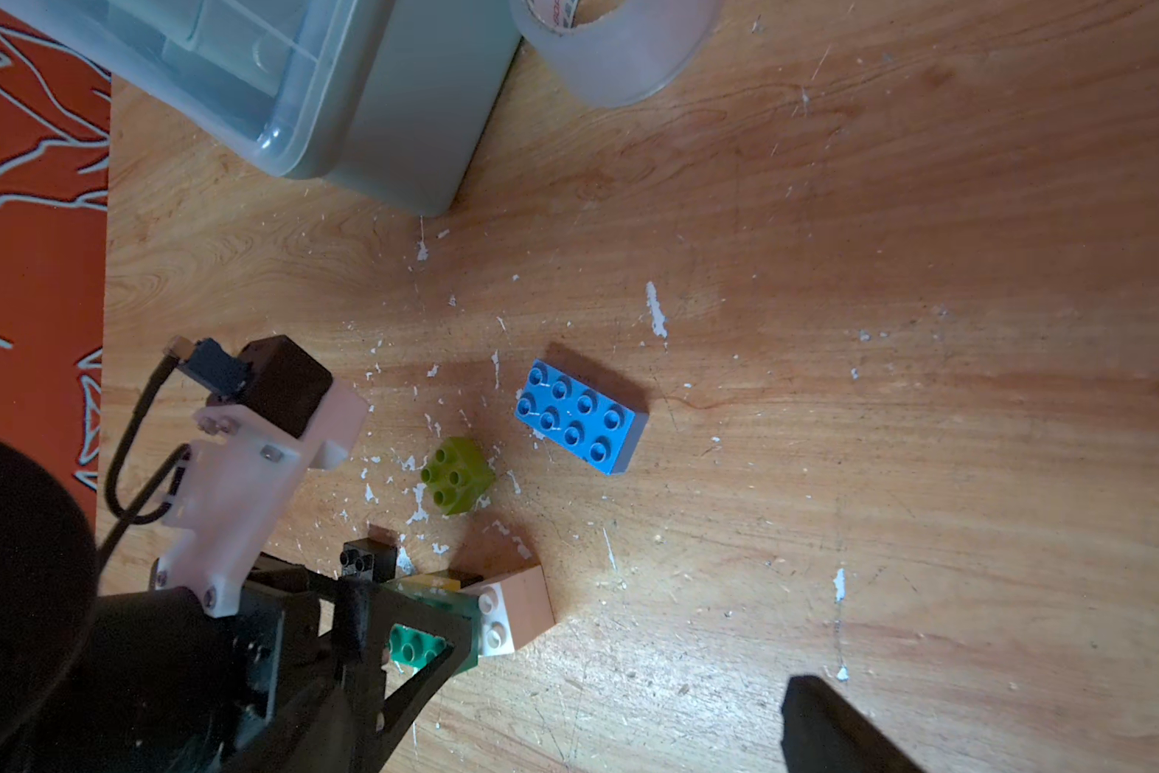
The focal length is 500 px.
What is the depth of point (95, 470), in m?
0.641
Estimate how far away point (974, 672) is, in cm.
17.9
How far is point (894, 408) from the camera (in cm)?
19.3
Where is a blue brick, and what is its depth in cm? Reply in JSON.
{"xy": [561, 407], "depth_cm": 25.0}
